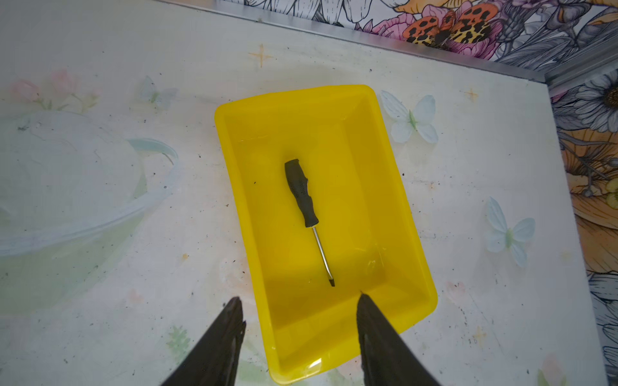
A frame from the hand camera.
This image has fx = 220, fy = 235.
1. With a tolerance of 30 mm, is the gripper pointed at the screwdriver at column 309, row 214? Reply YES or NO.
NO
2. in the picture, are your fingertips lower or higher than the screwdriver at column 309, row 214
lower
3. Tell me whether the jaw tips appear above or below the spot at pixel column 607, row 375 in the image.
above
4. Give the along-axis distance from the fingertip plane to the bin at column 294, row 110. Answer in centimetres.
18.8 cm
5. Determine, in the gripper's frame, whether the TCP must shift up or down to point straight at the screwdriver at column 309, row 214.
down
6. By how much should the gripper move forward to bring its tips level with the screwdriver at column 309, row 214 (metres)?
0.161 m
